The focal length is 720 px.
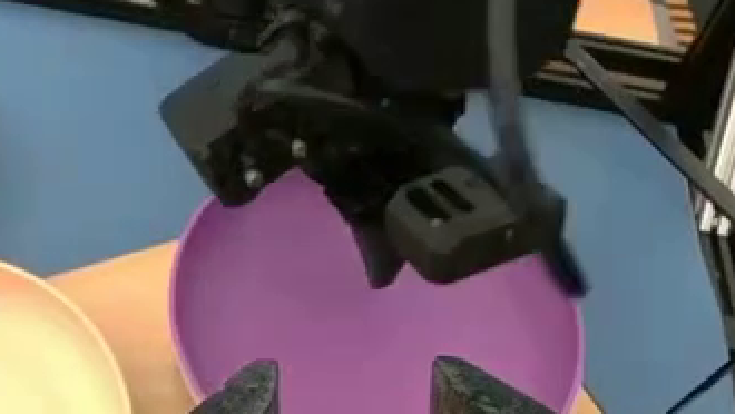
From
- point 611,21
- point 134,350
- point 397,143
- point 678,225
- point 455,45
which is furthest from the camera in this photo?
point 611,21

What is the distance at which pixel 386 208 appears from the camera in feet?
0.807

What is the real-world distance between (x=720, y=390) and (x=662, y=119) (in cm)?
24.9

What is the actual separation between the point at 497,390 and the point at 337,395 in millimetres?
251

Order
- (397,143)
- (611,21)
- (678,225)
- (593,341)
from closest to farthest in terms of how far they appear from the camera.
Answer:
(397,143)
(593,341)
(678,225)
(611,21)

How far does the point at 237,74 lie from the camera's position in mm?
274

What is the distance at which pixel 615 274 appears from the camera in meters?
0.490

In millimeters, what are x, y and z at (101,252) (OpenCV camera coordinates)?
(-165, 28, 432)

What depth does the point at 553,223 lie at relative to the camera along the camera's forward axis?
0.240m

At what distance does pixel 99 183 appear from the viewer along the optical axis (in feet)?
1.542

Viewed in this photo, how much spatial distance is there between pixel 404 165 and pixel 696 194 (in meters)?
0.353

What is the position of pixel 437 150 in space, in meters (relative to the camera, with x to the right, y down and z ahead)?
(0.025, -0.021, 0.275)

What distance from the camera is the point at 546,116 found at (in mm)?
591

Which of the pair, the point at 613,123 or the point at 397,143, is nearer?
the point at 397,143

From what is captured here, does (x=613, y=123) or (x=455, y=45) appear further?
(x=613, y=123)

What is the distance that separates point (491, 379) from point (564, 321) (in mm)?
271

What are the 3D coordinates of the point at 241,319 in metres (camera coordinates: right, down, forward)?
(-0.061, 0.054, 0.341)

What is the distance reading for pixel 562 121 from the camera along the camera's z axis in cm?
59.2

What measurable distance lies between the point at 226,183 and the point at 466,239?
0.282 ft

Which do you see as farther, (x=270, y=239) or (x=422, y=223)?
(x=270, y=239)

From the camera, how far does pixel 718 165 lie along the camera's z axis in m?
0.537

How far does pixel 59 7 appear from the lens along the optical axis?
0.587 metres
